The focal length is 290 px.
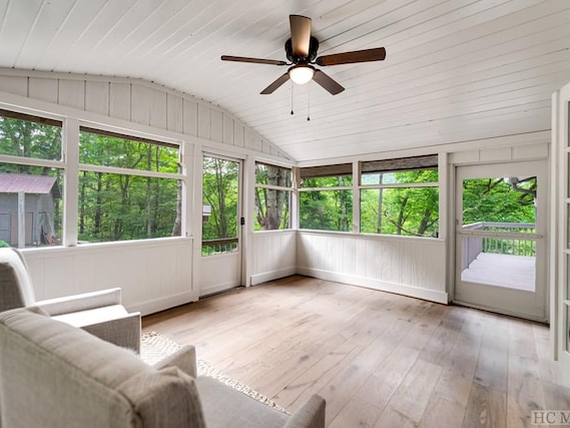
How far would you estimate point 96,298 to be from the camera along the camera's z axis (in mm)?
2208

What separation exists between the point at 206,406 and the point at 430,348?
2.34 m

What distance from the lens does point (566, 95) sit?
2.18 m

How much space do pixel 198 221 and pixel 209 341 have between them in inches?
65.2

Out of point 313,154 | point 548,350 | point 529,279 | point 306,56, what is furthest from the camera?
point 313,154

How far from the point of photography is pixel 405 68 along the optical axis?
275cm

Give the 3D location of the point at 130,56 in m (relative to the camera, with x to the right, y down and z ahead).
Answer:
(-1.40, -1.42, 2.57)

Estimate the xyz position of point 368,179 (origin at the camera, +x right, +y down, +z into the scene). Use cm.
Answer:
(135, -56, 475)

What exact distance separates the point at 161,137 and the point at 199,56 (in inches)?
46.6

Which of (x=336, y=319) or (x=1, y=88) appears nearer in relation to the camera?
(x=1, y=88)

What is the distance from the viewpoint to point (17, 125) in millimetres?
2493

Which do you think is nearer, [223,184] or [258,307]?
[258,307]

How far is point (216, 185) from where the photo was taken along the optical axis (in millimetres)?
4221

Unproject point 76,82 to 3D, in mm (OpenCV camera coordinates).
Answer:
(-2050, -1290, 2769)

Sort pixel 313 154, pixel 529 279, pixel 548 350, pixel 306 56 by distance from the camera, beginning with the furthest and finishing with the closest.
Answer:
1. pixel 313 154
2. pixel 529 279
3. pixel 548 350
4. pixel 306 56

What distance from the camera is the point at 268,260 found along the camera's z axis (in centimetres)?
497

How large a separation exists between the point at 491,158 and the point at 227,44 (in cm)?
335

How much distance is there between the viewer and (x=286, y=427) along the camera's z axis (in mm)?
880

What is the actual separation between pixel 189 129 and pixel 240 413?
3402 millimetres

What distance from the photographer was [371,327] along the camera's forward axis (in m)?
3.14

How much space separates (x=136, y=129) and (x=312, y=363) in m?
3.01

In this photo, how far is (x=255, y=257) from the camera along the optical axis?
15.5 feet
